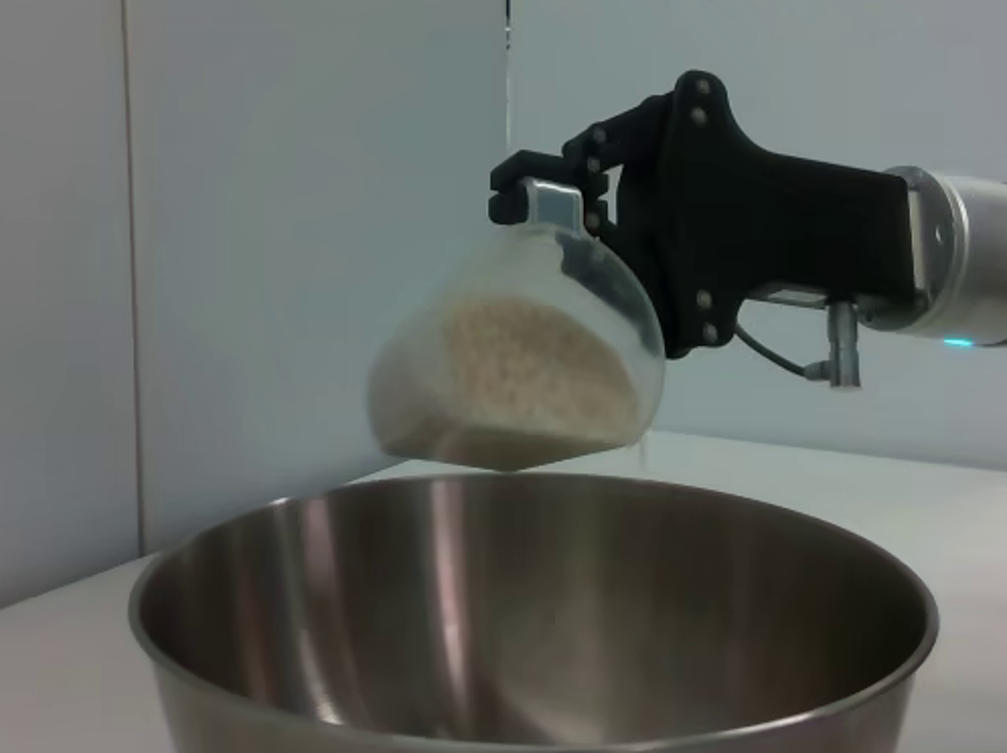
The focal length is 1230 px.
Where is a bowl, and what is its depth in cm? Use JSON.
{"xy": [531, 612], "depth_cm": 43.9}
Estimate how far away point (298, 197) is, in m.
0.767
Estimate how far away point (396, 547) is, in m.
0.438
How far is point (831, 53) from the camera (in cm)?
83.9
